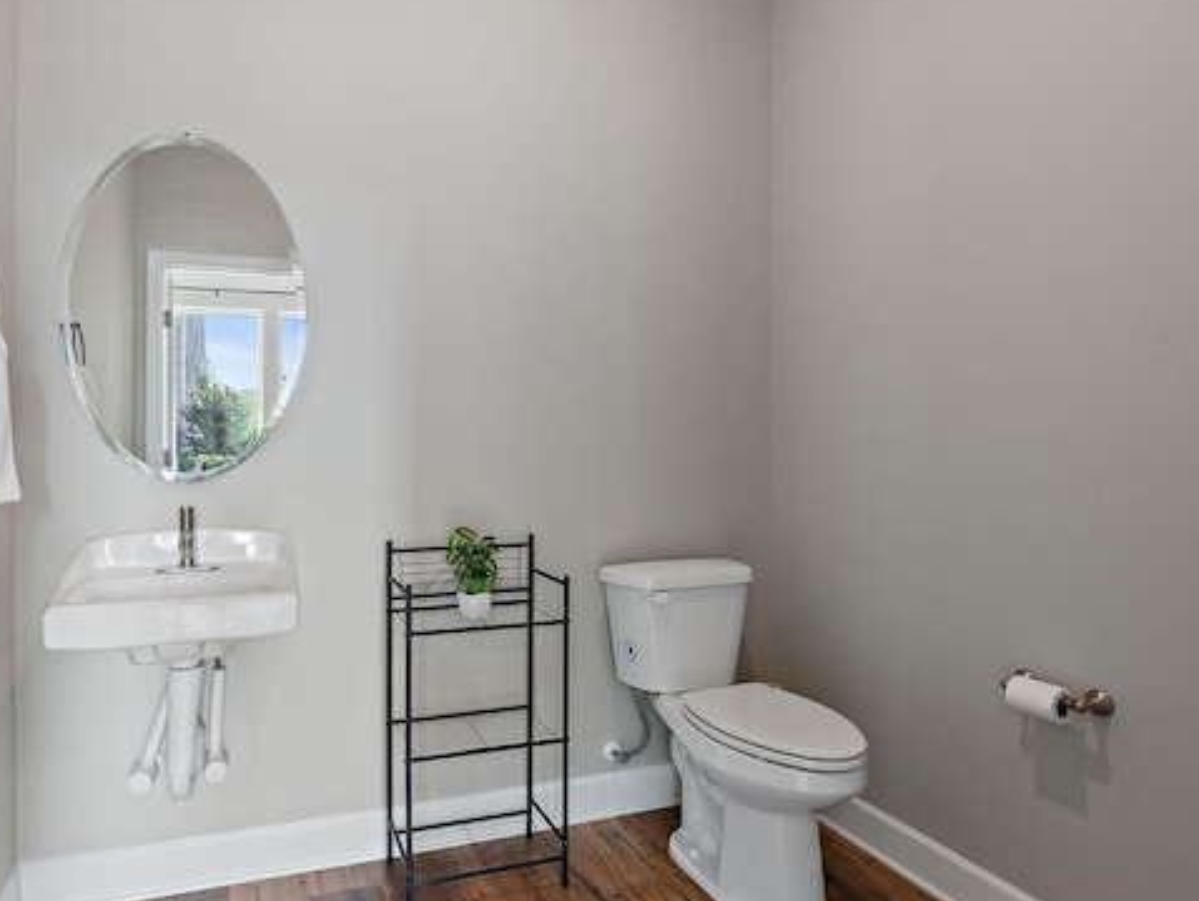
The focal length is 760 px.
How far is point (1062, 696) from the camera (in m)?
1.580
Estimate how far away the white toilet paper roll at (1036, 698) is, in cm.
160.6
